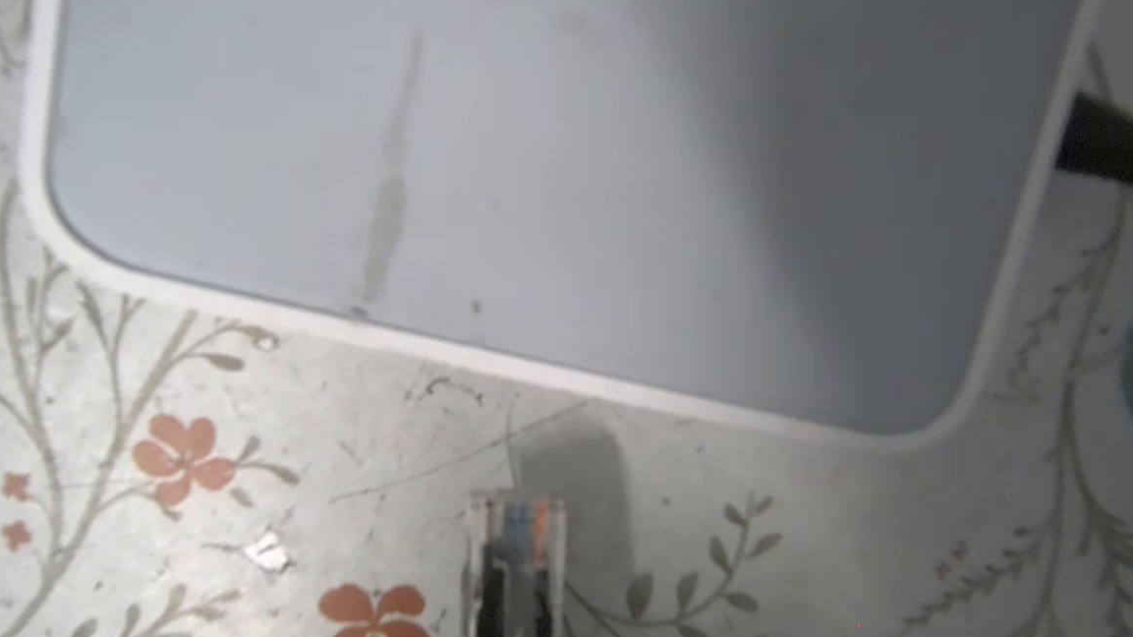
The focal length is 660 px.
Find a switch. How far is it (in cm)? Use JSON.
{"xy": [568, 91], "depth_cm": 6.8}
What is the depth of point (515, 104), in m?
0.07
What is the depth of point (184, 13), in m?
0.06
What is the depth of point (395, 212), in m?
0.07
